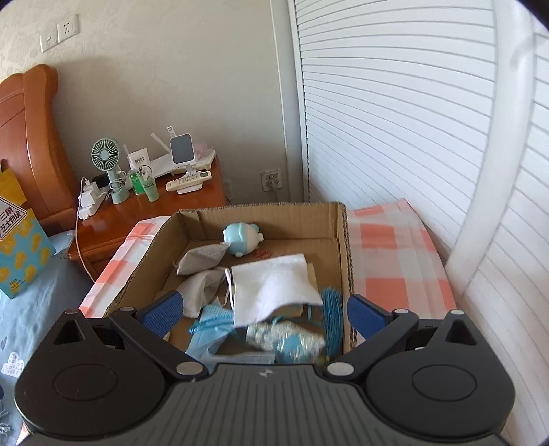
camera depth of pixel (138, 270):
29 cm
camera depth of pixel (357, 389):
5 cm
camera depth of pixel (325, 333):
25 cm
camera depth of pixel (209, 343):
23 cm
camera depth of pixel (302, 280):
28 cm
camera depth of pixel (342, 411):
4 cm
